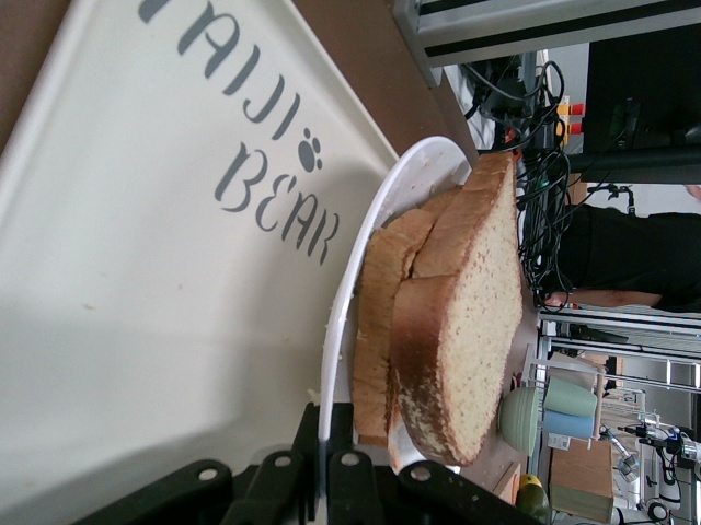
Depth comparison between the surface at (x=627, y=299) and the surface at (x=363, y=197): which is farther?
the surface at (x=627, y=299)
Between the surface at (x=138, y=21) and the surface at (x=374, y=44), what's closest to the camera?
the surface at (x=138, y=21)
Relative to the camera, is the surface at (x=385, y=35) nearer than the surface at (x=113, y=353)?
nope
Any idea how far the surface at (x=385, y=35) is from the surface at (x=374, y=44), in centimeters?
2.0 cm
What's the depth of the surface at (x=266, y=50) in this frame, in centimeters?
17.1 cm
